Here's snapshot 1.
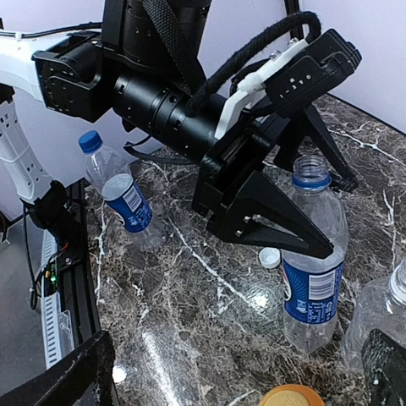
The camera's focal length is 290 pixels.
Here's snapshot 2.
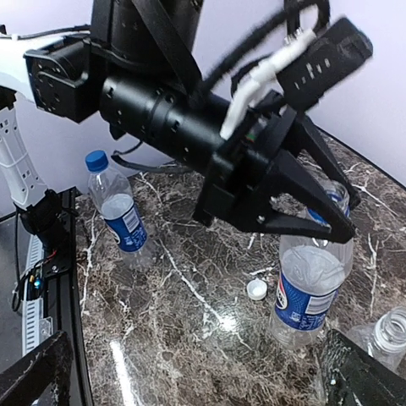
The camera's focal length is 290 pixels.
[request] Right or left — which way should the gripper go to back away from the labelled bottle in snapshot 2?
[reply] right
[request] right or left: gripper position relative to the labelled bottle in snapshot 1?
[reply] left
